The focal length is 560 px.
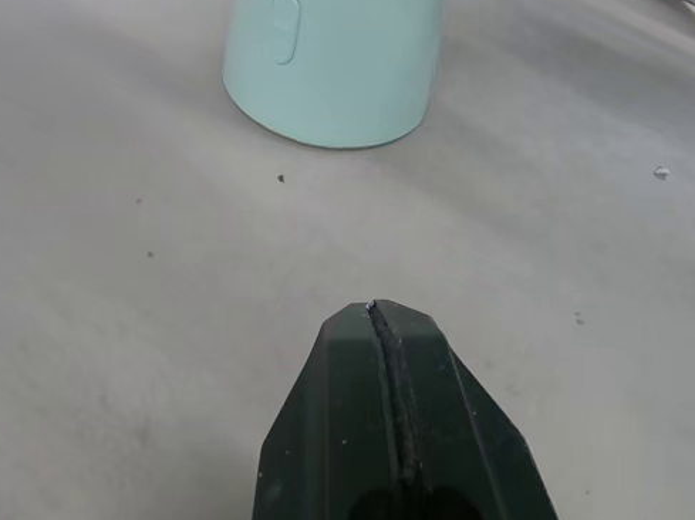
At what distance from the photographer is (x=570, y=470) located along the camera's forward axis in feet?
0.436

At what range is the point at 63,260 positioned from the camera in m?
0.147

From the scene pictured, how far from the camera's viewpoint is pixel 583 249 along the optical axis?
189 millimetres

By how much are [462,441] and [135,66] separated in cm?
19.6

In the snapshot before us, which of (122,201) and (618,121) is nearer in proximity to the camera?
(122,201)

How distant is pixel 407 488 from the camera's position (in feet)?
0.196

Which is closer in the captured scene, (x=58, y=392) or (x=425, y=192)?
(x=58, y=392)

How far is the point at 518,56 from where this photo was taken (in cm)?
27.1

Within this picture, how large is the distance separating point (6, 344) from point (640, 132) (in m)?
0.250

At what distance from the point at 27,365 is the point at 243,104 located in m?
0.116

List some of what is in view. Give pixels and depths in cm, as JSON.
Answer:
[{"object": "oval switch", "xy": [287, 24], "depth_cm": 17.4}]

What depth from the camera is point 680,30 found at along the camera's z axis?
0.328 meters

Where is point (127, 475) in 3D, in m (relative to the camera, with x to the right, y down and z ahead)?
(-0.046, 0.045, 0.114)

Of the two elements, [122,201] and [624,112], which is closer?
[122,201]

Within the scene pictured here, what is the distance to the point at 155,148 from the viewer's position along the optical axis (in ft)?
0.599

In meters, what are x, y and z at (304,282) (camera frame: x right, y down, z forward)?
(-0.012, 0.006, 0.157)

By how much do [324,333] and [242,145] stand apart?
0.126 m

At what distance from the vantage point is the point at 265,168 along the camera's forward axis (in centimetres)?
18.6
